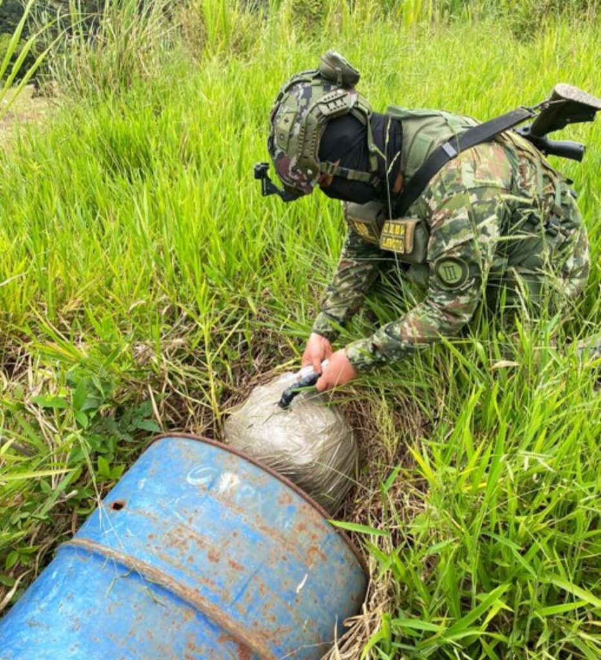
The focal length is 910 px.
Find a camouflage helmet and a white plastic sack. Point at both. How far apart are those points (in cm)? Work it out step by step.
Camouflage helmet: pixel (312, 120), depth ≈ 200.5 cm
White plastic sack: pixel (297, 440), depth ≈ 207.7 cm
Difference in the image plane ≈ 71.5 cm
Depth difference = 207.7 - 200.5 = 7.2 cm
Straight-line distance = sqrt(difference in the image plane^2 + depth difference^2) = sqrt(71.5^2 + 7.2^2) = 71.9 cm
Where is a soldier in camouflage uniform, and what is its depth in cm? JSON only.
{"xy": [437, 235], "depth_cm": 203.9}
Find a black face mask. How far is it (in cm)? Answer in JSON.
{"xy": [357, 155], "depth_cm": 208.1}
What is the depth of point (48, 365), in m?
2.232
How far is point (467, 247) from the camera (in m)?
1.996
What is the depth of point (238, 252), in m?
2.488
